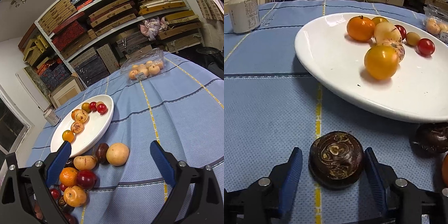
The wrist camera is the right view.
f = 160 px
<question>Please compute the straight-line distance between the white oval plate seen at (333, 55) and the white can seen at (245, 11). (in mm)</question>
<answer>216mm</answer>
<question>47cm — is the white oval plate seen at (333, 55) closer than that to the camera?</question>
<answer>yes</answer>
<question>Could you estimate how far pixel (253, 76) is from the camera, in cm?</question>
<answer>18.5cm</answer>
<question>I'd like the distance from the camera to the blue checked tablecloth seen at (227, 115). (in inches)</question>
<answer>5.7in</answer>
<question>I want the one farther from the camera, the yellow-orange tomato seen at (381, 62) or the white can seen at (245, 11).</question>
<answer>the white can</answer>
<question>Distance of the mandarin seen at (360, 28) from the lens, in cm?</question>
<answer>22.1cm</answer>
